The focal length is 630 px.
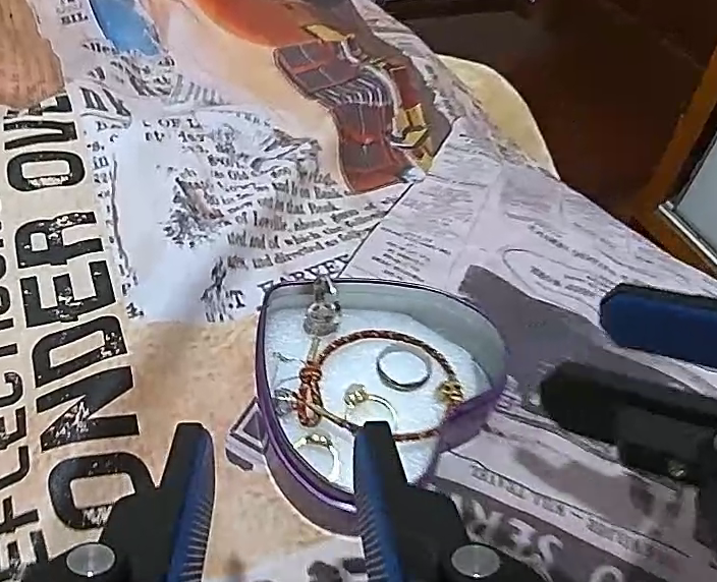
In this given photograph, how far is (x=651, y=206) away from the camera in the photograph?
50.06 inches

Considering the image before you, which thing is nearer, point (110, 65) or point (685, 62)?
point (110, 65)

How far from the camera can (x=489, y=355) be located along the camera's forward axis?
0.24m

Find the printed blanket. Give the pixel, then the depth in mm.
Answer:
(42,282), 252 mm

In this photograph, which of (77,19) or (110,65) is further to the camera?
(77,19)

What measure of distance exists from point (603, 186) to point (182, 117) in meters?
1.34

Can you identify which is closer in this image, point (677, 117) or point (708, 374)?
point (708, 374)

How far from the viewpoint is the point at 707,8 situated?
1475mm

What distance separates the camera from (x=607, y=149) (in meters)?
1.59

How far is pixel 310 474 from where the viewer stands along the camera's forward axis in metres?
0.20

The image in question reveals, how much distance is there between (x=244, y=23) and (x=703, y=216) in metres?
1.08

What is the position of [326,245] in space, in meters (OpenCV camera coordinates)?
(-0.016, -0.023, 0.315)

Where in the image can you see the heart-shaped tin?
[475,333]

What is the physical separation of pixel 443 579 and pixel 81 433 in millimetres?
169

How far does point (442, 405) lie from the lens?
22.9cm

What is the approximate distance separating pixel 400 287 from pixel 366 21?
16.73 inches

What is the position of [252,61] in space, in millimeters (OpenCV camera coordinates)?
(-88, -197, 506)

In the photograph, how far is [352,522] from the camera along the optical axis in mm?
208

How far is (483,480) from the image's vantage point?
232mm
